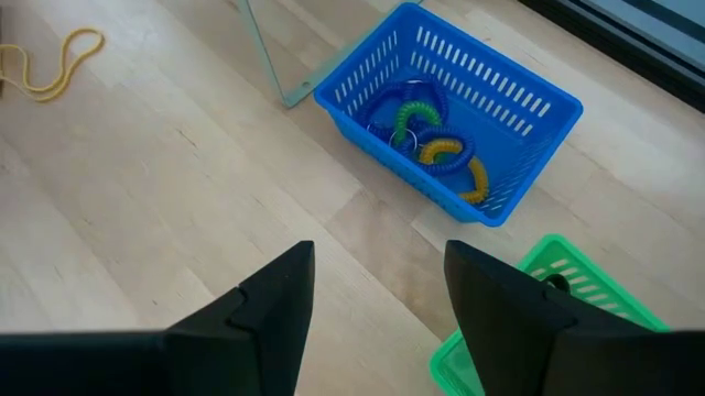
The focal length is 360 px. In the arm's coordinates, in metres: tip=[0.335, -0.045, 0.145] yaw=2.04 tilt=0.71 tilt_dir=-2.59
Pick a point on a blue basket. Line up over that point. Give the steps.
Blue basket: at (518, 113)
Going straight down, the gripper lands at: (380, 296)
Offset right in the picture ≈ 0.110 m
Offset up in the picture ≈ 0.135 m
Picture right, in the arm's axes = (cos(yaw), sin(yaw)) = (cos(2.04), sin(2.04)) = (-0.452, 0.892)
Picture up, in the arm's axes = (-sin(yaw), cos(yaw)) = (-0.892, -0.452)
Move = offset right × picture right + offset up × picture up = 0.110 × (-0.452, 0.892) + 0.135 × (-0.892, -0.452) = (-0.170, 0.037) m
Goal = tip + move = (0.335, -0.045) + (-0.170, 0.037) = (0.165, -0.008) m
Distance to move = √((-0.170)² + 0.037²) = 0.174 m
Lined up already (within 0.02 m)? 0.174 ≥ 0.02, so no
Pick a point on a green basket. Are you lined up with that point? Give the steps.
Green basket: at (554, 257)
Going straight down, the gripper lands at: (380, 296)
Offset right in the picture ≈ 0.108 m
Offset up in the picture ≈ 0.019 m
Picture right, in the arm's axes = (cos(yaw), sin(yaw)) = (cos(2.04), sin(2.04)) = (-0.452, 0.892)
Picture up, in the arm's axes = (-sin(yaw), cos(yaw)) = (-0.892, -0.452)
Move = offset right × picture right + offset up × picture up = 0.108 × (-0.452, 0.892) + 0.019 × (-0.892, -0.452) = (-0.066, 0.088) m
Goal = tip + move = (0.335, -0.045) + (-0.066, 0.088) = (0.269, 0.043) m
Distance to move = √((-0.066)² + 0.088²) = 0.110 m
Lined up (within 0.02 m)? 0.110 ≥ 0.02, so no
